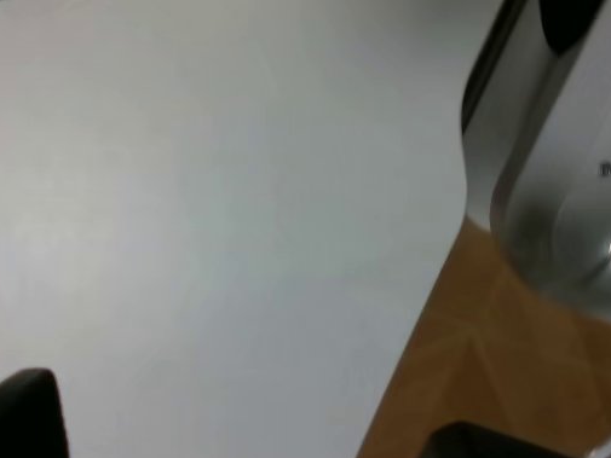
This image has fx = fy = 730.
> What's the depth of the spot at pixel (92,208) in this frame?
around 27.0 centimetres
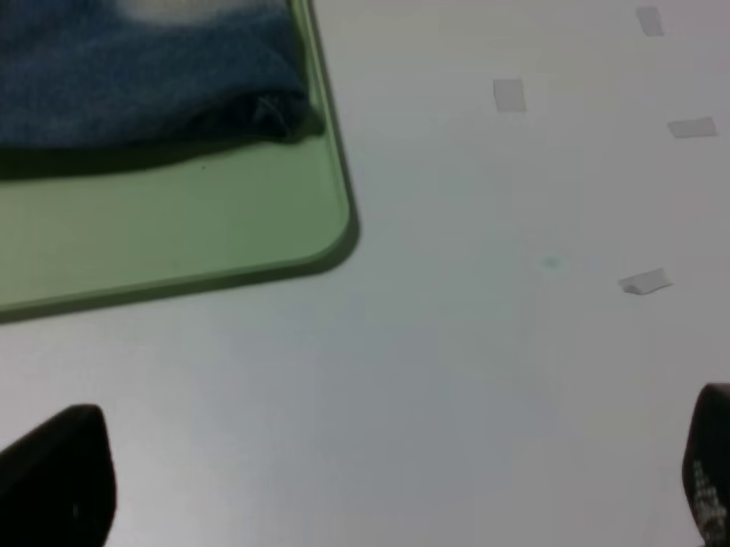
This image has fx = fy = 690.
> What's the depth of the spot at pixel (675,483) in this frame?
around 32.0 centimetres
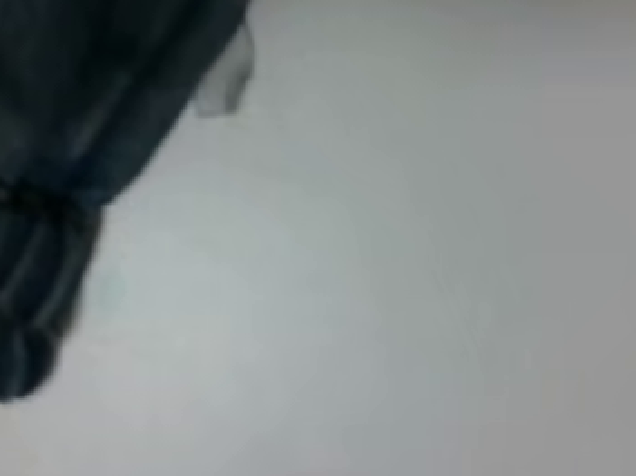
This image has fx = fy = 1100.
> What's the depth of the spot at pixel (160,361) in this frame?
around 20.6 centimetres
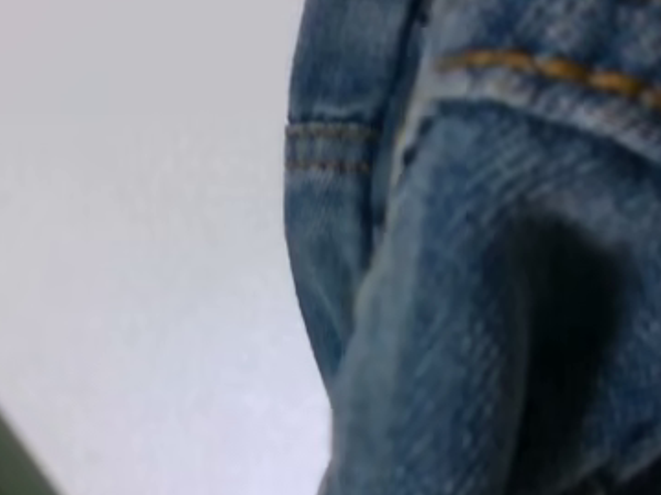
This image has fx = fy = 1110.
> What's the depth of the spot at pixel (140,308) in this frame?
around 20.2 centimetres
